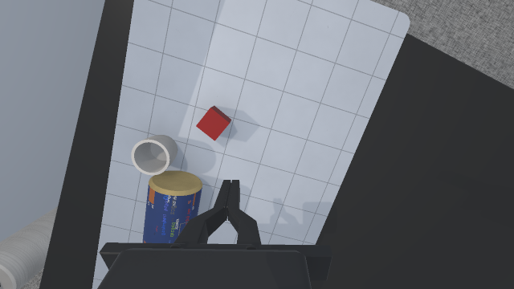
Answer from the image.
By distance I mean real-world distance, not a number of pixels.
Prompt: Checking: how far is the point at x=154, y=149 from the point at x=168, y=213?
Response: 11 centimeters.

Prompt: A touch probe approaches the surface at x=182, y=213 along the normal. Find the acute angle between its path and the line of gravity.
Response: 36°.

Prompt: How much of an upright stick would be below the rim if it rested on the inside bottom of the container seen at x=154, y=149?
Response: 4 centimeters.

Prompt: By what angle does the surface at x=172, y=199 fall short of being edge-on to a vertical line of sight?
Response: 80°.

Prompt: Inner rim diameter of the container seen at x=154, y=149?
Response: 4 centimeters.

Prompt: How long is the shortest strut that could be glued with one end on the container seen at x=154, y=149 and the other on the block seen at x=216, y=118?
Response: 5 centimeters.

